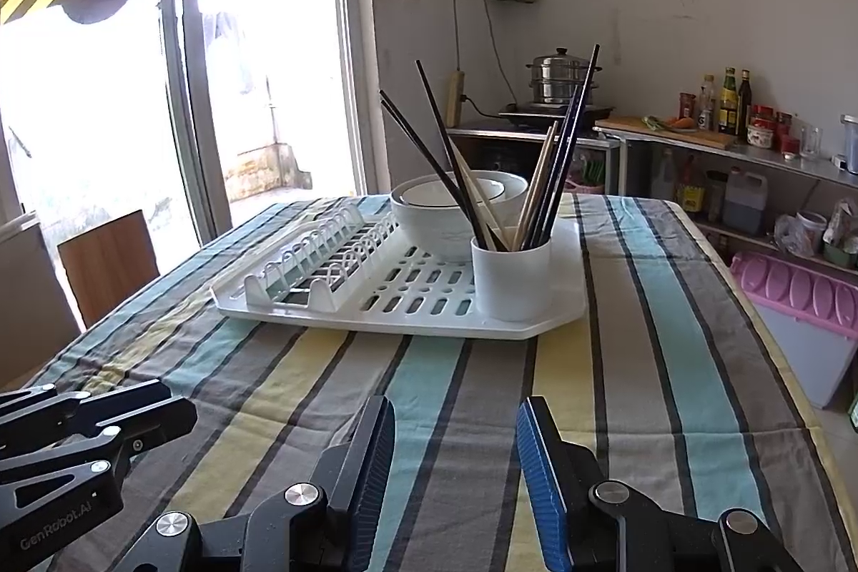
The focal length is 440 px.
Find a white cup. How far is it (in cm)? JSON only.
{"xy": [513, 282], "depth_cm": 34.7}
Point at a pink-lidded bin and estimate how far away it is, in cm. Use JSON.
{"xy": [814, 314], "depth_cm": 96.3}
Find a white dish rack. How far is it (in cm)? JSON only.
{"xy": [366, 257], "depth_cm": 50.3}
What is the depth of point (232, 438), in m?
0.270
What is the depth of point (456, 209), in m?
0.420
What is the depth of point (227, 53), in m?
2.219
